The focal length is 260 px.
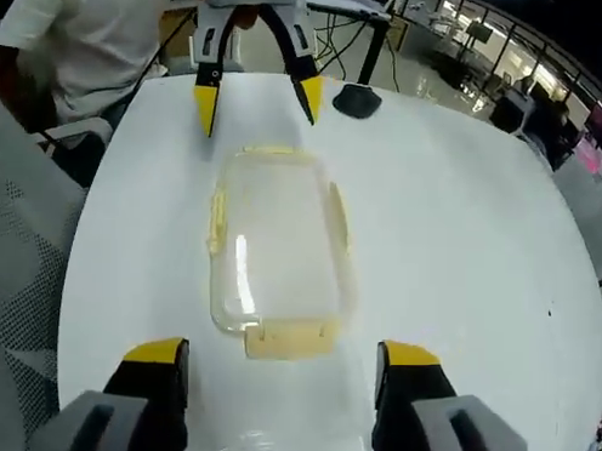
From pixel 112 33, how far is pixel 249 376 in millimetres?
719

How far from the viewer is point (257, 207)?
0.749 feet

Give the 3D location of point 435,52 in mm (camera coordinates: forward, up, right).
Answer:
(3656, 3328, 2738)

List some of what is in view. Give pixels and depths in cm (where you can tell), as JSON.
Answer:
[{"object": "white T-shirt", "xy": [95, 6]}, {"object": "white table", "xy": [459, 237], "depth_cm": 26.9}]

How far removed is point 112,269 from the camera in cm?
16.4

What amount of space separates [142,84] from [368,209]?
40.3 cm

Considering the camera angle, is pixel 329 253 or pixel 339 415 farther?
pixel 329 253

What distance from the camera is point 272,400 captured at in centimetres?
14.4

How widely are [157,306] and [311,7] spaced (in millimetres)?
578

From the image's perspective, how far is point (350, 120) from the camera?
0.35m

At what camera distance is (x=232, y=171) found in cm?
24.7

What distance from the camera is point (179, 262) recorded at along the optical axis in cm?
18.3

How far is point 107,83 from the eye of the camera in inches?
16.81

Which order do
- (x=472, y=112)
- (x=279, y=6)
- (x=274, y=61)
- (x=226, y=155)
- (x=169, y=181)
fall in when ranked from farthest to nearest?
(x=472, y=112), (x=274, y=61), (x=226, y=155), (x=169, y=181), (x=279, y=6)

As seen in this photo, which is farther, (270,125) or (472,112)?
(472,112)

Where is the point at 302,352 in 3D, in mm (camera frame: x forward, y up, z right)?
(168, -91, 3)

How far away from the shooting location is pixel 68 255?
6.56 inches

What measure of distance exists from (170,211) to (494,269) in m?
0.38
